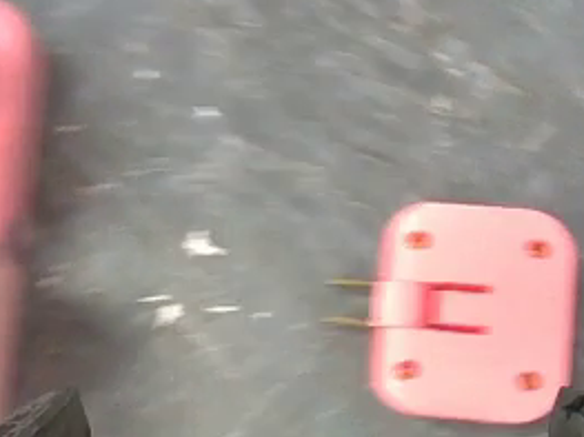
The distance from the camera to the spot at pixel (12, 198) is 30.7 cm.
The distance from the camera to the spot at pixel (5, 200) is 30.2 cm.
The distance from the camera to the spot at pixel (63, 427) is 13.2 cm.
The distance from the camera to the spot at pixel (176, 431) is 30.0 cm.
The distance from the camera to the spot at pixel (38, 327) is 31.6 cm.
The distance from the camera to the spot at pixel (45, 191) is 33.0 cm.
